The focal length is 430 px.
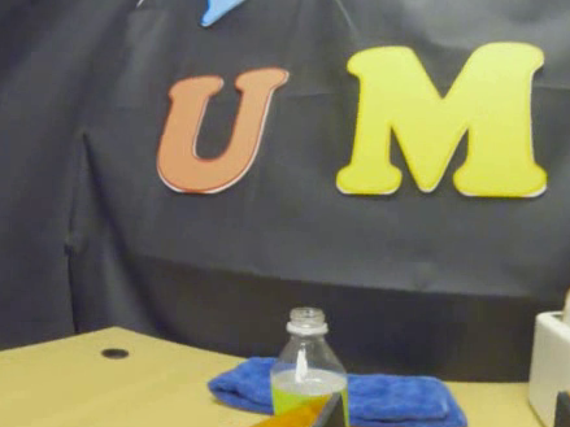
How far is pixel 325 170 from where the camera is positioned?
730 millimetres

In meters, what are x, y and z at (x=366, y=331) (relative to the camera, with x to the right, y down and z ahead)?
(0.126, 0.221, 0.652)

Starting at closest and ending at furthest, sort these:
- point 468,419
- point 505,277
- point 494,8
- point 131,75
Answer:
point 468,419 → point 505,277 → point 494,8 → point 131,75

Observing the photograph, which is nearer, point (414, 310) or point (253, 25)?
point (414, 310)

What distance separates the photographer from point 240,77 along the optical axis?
897 mm

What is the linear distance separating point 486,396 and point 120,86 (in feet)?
4.129

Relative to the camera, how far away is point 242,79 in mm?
893

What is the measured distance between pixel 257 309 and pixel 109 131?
726 mm

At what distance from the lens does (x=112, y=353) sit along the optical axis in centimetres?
74.9

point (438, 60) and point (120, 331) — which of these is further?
point (120, 331)

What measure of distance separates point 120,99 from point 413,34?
0.841 m

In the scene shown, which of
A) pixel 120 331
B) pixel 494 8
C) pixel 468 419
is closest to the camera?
pixel 468 419

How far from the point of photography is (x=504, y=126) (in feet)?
1.894

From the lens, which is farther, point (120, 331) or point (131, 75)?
point (131, 75)

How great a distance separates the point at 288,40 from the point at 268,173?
0.346m

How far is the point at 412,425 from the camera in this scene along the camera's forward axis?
0.455m

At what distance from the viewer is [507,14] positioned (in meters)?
0.608

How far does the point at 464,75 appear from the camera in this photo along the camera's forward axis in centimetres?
62.7

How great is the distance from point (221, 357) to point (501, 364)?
0.524 m

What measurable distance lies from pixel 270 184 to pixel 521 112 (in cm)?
46.8

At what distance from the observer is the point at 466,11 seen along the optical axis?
2.129ft

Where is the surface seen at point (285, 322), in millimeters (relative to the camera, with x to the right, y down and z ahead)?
(-9, 217, 726)

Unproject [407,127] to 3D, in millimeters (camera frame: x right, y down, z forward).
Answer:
(199, -165, 664)
